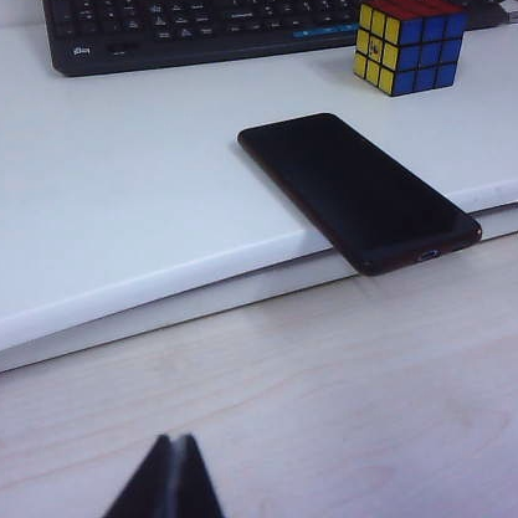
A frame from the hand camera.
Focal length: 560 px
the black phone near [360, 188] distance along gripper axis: 22.1 cm
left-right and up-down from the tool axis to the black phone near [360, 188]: Right 7.8 cm / down 5.7 cm
